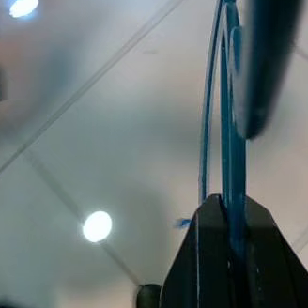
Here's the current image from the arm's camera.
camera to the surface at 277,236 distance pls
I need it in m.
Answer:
0.08
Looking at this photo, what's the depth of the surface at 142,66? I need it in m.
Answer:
0.89
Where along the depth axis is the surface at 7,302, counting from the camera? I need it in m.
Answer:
0.83
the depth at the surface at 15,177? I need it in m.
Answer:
0.90
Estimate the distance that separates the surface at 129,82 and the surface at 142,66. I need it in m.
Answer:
0.05
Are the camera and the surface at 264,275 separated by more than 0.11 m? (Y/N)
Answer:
N
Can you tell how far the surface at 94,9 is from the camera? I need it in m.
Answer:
0.96
